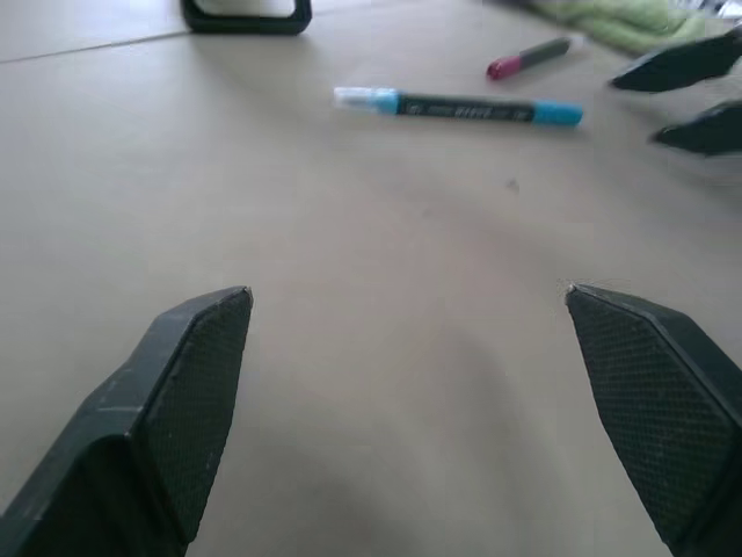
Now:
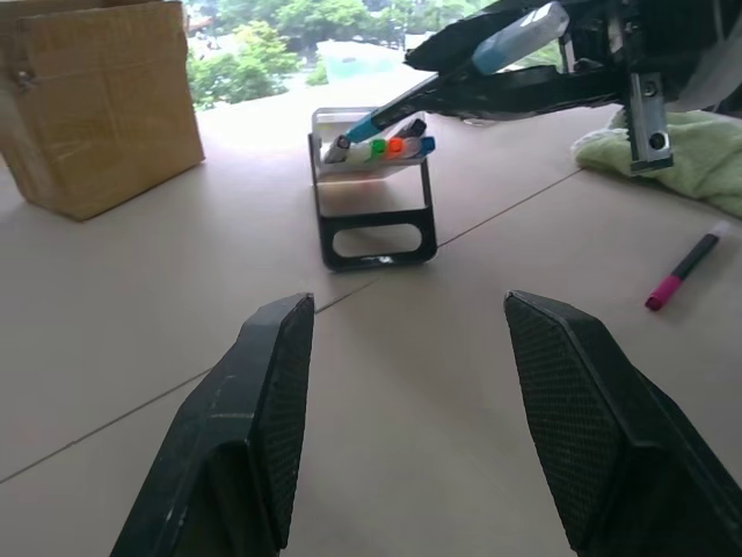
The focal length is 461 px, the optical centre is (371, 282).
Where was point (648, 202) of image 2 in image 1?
[520, 24]
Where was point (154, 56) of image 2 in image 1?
out of view
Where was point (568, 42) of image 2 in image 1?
out of view
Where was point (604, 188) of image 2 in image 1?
[482, 10]
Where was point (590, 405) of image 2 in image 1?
on the gripper
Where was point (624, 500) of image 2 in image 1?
on the gripper
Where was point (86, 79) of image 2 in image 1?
out of view
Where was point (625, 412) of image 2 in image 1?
on the gripper
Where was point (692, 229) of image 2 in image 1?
[552, 44]
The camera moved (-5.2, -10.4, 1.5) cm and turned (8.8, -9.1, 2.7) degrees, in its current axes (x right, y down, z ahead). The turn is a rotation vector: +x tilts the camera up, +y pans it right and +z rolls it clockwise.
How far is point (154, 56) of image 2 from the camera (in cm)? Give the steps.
Same point in image 1: out of view, so can't triangulate
Estimated depth ≈ 35.3 cm
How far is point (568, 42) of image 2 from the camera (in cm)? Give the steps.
Same point in image 1: out of view, so can't triangulate
Estimated depth ≈ 20.1 cm
